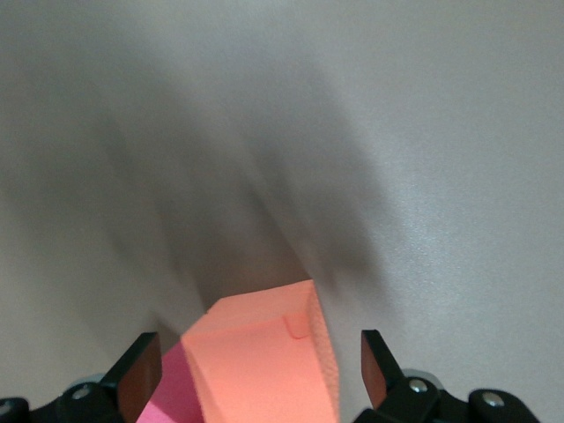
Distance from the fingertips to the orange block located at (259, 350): 1.3 cm.
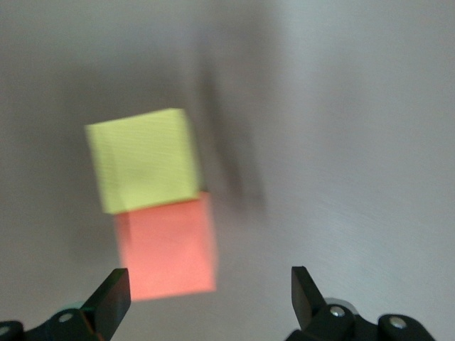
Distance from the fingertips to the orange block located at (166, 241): 3.8 cm.
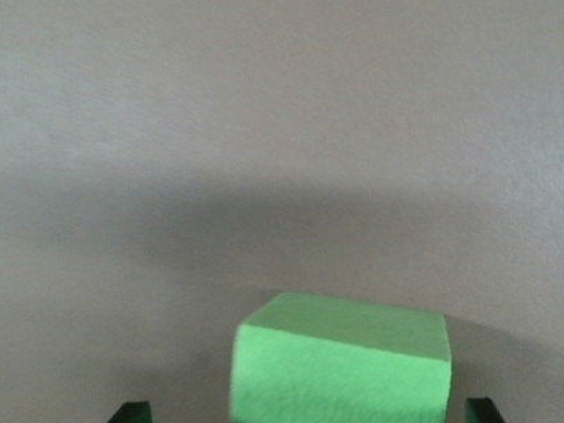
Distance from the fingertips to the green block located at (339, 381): 2.7 cm.
